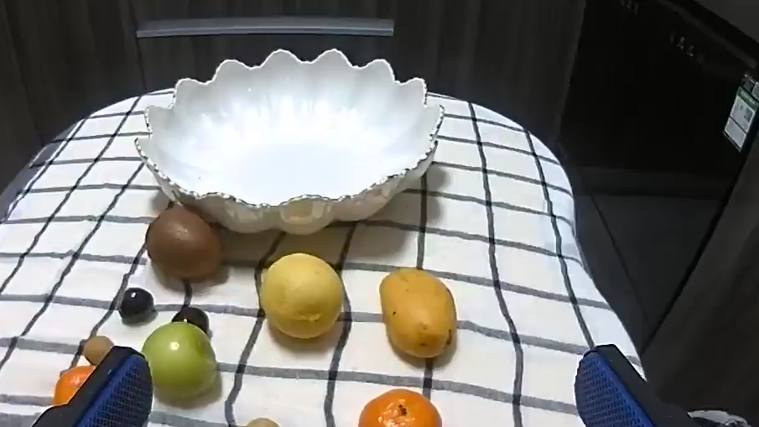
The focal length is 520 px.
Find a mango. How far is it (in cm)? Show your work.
Location: (418, 312)
Edge pixels: (383, 320), (455, 308)
Apparent size = sqrt((455 - 383)^2 + (320 - 308)^2) = 73 px
Real size: about 4.8 cm
Distance from the camera = focal length * real size / apparent size = 520 * 4.8 / 73 = 34.2 cm
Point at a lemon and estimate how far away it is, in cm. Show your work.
Location: (302, 296)
Edge pixels: (301, 252), (301, 341)
Apparent size = 341 - 252 = 89 px
Real size: about 5.9 cm
Distance from the camera = focal length * real size / apparent size = 520 * 5.9 / 89 = 34.5 cm
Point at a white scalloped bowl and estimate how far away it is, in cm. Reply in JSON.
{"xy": [288, 144], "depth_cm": 54.7}
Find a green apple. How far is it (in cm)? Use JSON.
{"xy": [179, 362], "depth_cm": 28.1}
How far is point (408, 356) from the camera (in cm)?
34.1
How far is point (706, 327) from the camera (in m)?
0.535
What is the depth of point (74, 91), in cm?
116.1
